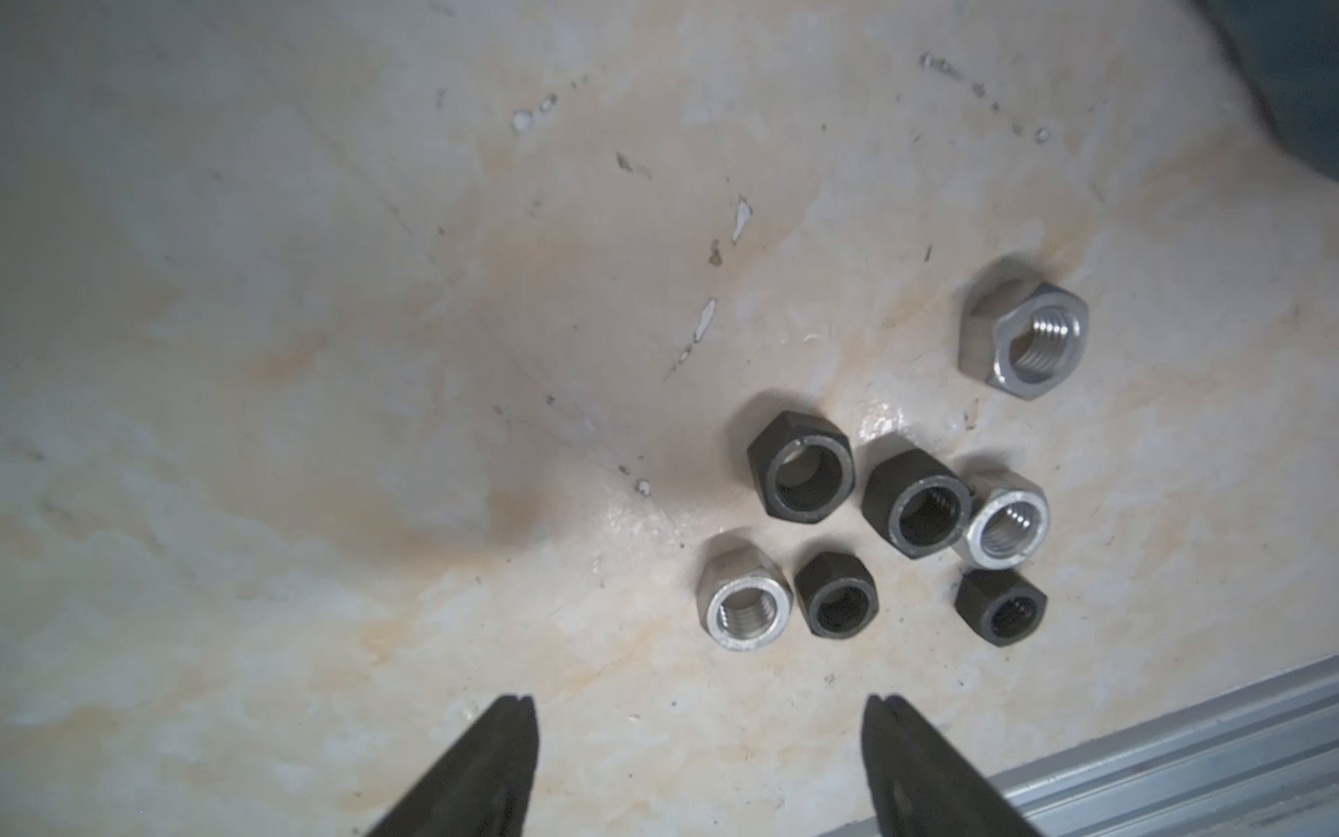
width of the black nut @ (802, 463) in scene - 1.0 inches
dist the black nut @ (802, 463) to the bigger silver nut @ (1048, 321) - 2.6 inches
